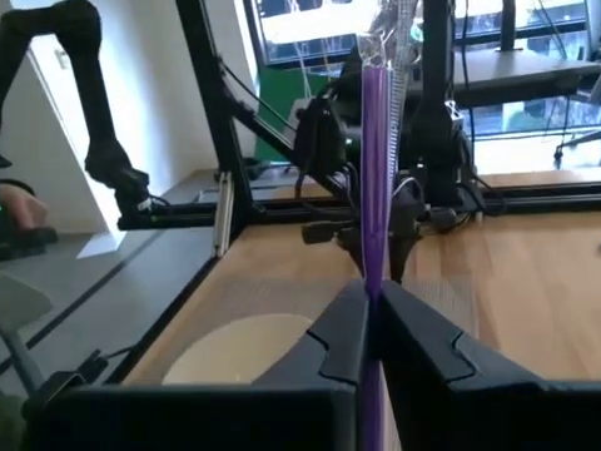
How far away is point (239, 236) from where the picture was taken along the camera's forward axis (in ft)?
2.481

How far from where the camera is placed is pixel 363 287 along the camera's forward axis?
9.8 cm

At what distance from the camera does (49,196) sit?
2.999 metres

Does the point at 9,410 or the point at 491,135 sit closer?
the point at 9,410

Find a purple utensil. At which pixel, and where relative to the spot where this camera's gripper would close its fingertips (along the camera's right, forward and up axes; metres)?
[374, 150], offset (-0.001, -0.004, 0.038)

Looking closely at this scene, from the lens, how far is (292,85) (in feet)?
11.247

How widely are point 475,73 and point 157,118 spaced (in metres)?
2.983

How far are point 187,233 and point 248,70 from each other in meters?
3.008

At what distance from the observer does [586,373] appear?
13.79 inches

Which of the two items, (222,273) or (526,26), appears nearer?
(222,273)

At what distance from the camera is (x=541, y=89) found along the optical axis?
920 millimetres

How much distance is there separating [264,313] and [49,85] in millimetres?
2776

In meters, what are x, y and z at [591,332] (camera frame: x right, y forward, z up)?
(0.302, 0.391, -0.111)

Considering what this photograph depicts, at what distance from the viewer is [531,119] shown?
9.921 feet

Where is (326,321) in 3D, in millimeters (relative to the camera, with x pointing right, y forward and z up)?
(5, 78, -18)

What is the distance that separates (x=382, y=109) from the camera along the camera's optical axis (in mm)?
101

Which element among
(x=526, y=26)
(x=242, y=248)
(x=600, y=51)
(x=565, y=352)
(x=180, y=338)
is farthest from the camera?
(x=526, y=26)

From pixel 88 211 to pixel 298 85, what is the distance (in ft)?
6.178
